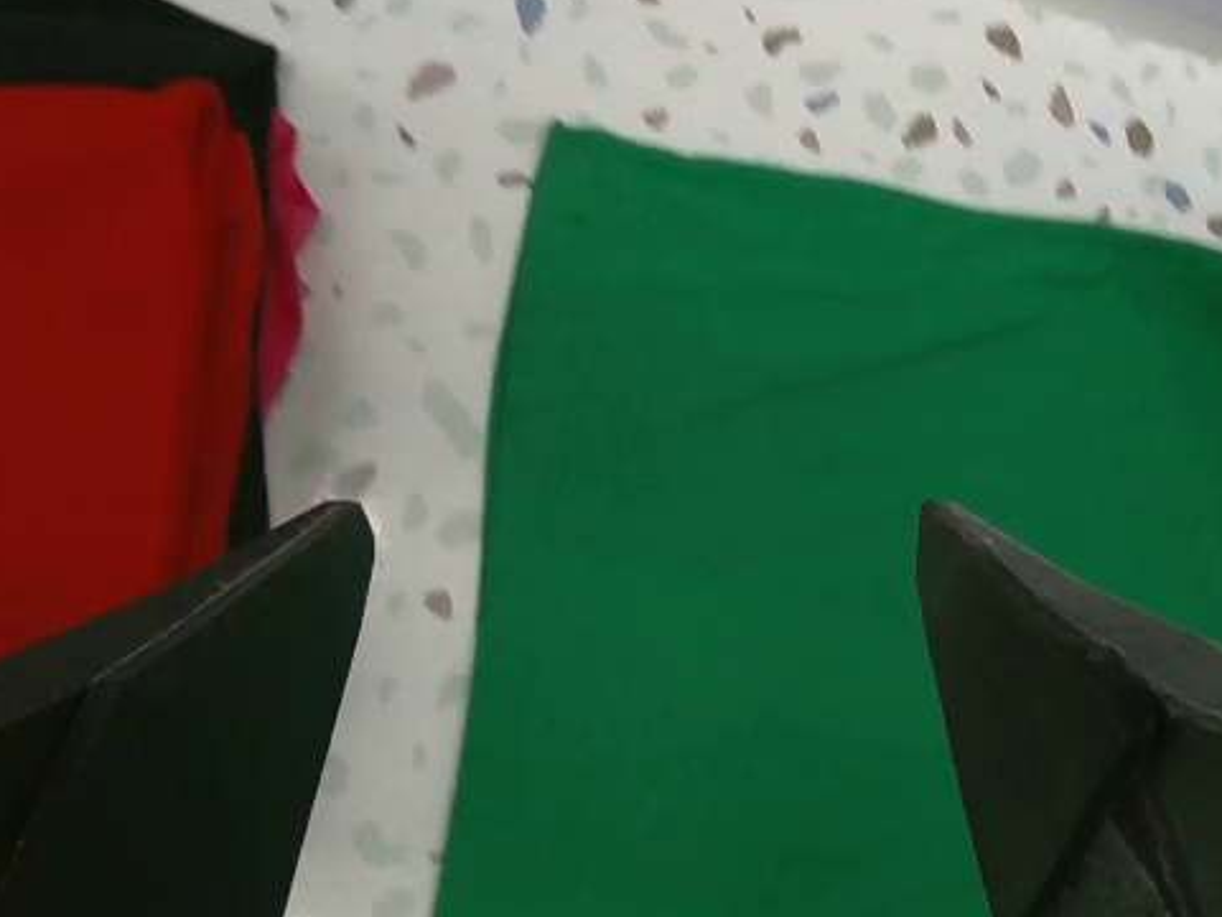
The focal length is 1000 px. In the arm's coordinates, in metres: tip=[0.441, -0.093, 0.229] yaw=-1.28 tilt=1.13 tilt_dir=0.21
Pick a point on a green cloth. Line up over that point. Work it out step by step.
Green cloth: pixel (759, 362)
Where the gripper would land: (548, 595)
Offset right in the picture ≈ 0.079 m
Offset up in the picture ≈ 0.091 m
Picture right, in the arm's axes = (cos(yaw), sin(yaw)) = (cos(-1.28), sin(-1.28)) = (0.287, -0.958)
Picture up, in the arm's axes = (-sin(yaw), cos(yaw)) = (0.958, 0.287)
Move = offset right × picture right + offset up × picture up = 0.079 × (0.287, -0.958) + 0.091 × (0.958, 0.287) = (0.110, -0.050) m
New position = tip + move = (0.441, -0.093) + (0.110, -0.050) = (0.551, -0.143) m
Length of the move = √(0.110² + (-0.050)²) = 0.121 m
Lined up to begin with (within 0.02 m)? 0.121 ≥ 0.02, so no
